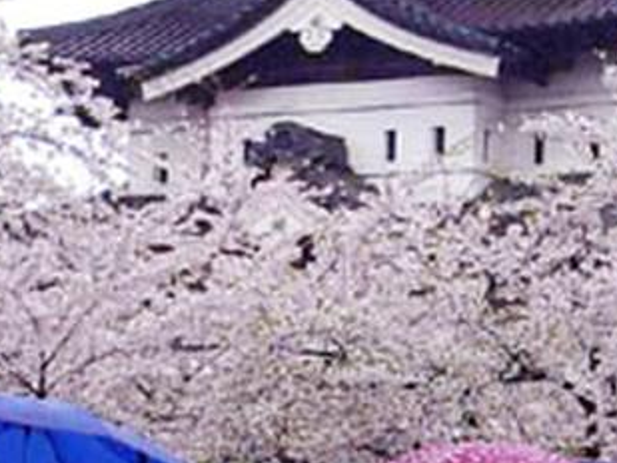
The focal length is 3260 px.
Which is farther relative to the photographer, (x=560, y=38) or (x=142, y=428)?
(x=560, y=38)

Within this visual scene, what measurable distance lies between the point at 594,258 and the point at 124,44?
59.1 feet

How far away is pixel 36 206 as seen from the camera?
2239cm

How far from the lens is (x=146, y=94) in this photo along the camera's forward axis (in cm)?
3787

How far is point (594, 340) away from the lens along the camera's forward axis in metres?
20.9

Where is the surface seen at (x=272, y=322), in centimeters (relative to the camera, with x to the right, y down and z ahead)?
(-24, 60, 2154)

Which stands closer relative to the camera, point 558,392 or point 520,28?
point 558,392

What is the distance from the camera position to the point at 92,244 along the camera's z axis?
22.0 metres

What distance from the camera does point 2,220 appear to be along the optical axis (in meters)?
22.4

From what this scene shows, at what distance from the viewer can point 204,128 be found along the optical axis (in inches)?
1380

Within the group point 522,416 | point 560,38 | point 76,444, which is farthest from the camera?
point 560,38

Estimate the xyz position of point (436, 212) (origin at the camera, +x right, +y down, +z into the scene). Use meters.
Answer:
(0.93, -0.14, 23.91)

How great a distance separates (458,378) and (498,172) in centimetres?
1388

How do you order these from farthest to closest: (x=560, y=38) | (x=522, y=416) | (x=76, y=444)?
(x=560, y=38), (x=522, y=416), (x=76, y=444)

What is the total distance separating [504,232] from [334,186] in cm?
759

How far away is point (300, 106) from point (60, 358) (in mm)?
17454

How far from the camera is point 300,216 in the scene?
79.2 ft

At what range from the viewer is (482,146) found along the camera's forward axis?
37.1 metres

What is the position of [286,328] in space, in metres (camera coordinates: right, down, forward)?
(-0.14, 0.64, 21.43)

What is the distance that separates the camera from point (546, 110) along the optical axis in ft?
123

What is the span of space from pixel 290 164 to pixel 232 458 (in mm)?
12217

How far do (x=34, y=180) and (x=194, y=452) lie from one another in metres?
2.32
